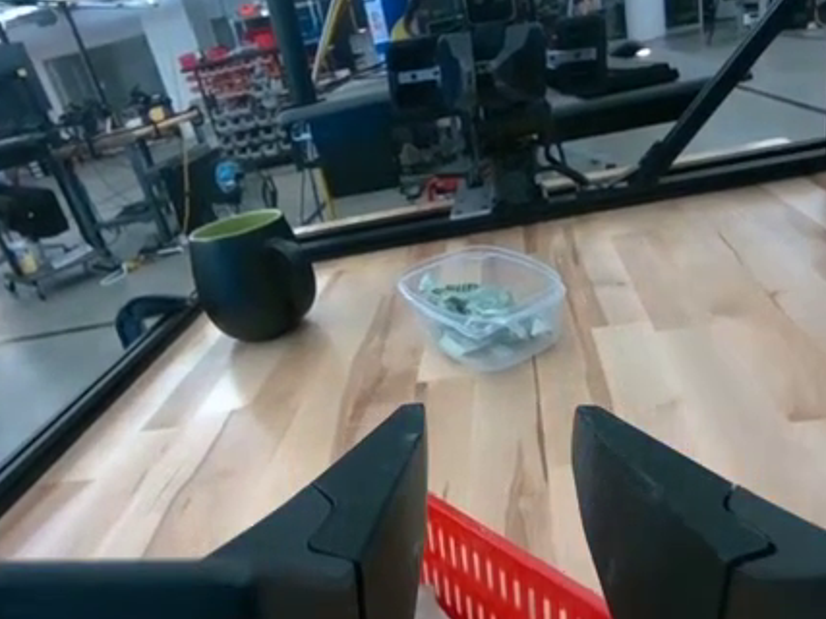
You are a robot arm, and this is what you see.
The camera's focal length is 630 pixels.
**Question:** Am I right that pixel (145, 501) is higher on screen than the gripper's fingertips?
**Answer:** no

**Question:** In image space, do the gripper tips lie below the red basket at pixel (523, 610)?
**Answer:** no

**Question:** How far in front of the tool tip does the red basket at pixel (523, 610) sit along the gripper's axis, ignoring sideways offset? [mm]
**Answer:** 82

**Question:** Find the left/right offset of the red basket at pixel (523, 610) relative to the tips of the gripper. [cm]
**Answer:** right by 1.8

